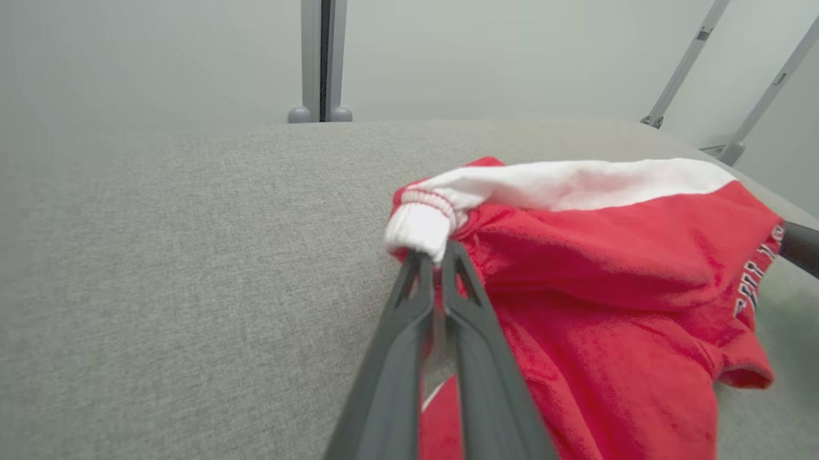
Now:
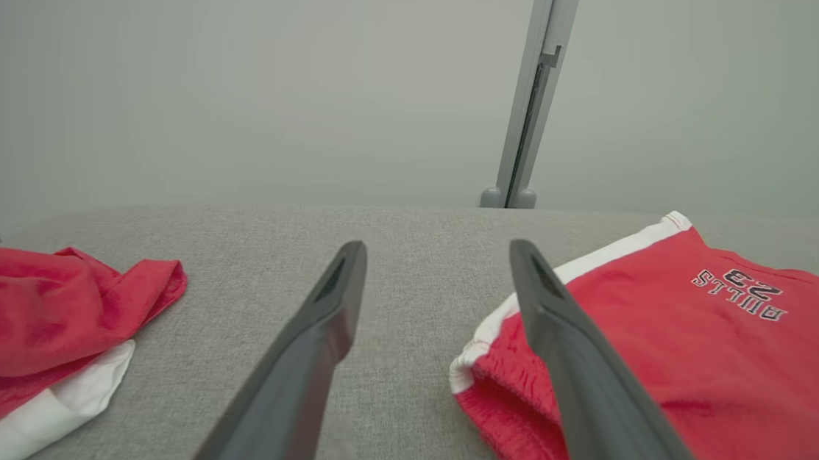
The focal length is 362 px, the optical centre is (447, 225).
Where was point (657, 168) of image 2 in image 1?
[470, 77]
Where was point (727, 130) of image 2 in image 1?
[528, 36]
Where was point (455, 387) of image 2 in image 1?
moved
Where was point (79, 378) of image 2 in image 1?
out of view
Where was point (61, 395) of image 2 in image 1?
out of view
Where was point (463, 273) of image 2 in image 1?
[185, 199]
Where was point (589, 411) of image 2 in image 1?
on the gripper
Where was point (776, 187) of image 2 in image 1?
[573, 93]
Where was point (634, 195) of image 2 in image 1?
[453, 107]
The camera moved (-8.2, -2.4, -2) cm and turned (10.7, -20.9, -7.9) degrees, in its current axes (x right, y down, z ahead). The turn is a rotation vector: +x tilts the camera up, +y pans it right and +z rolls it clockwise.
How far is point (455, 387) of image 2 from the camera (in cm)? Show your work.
In image 1: it moved, so can't triangulate
Estimated depth ≈ 16.3 cm
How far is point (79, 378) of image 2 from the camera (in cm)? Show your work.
In image 1: out of view, so can't triangulate
Estimated depth ≈ 16.4 cm
